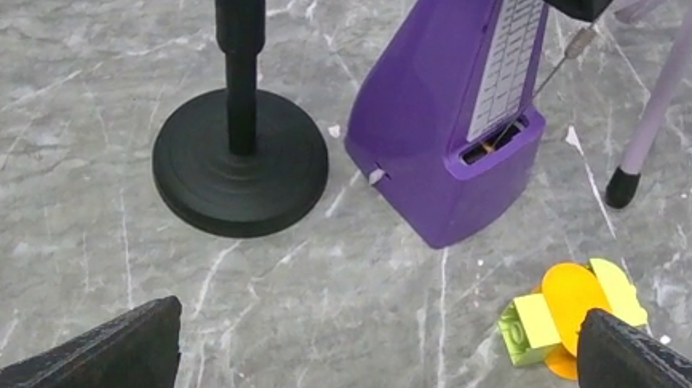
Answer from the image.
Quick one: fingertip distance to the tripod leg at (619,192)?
About 0.37 metres.
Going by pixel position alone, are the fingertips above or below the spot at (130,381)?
Above.
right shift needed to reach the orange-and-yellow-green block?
Yep.
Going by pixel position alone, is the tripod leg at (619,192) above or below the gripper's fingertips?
Above.
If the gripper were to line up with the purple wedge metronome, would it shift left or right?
Right.
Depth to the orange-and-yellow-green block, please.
About 0.40 metres.
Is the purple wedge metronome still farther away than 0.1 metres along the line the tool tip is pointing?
Yep.
